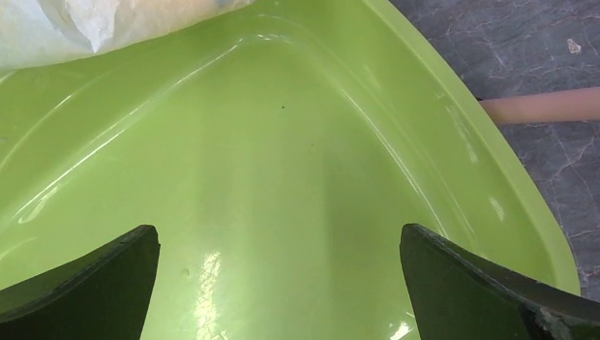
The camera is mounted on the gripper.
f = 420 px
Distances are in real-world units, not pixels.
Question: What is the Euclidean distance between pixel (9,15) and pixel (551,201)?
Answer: ~0.284 m

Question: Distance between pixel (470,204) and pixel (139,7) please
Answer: ~0.180 m

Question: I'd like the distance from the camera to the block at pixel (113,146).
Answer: I don't see the block anywhere in the frame.

